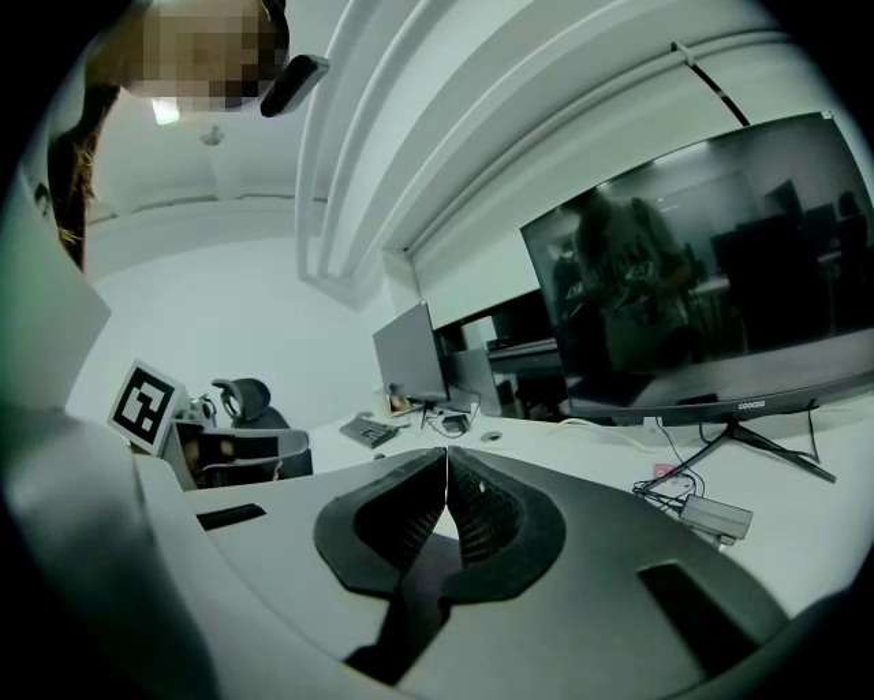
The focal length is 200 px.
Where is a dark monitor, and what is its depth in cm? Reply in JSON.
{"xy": [404, 346], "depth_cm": 84.1}
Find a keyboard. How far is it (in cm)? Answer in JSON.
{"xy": [372, 434], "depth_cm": 74.5}
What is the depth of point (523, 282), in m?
0.77
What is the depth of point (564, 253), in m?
0.28
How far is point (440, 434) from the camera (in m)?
0.67
